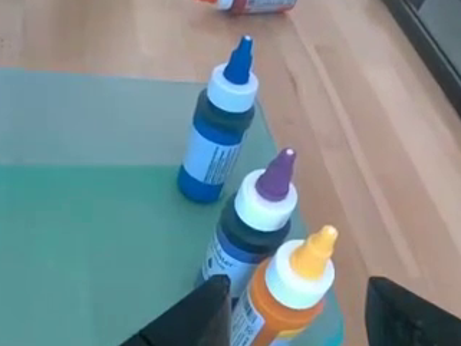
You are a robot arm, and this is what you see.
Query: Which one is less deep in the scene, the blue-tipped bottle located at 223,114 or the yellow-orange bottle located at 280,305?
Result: The yellow-orange bottle
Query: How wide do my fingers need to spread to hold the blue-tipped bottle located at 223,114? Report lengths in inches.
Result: 1.3 in
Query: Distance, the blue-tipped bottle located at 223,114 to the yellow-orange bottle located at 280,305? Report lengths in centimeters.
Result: 12.1 cm
